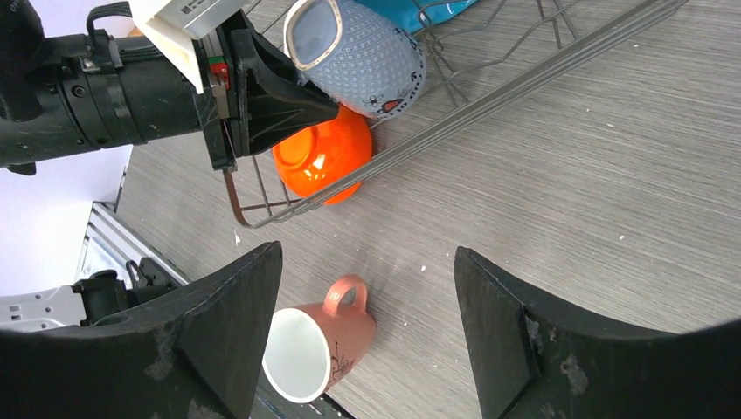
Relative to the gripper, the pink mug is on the left.
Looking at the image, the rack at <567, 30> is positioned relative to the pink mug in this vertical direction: up.
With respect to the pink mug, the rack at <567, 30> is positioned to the right in the frame.
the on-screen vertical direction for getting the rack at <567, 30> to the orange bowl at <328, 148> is down
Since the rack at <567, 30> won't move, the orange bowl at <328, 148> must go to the right in the image to meet it.
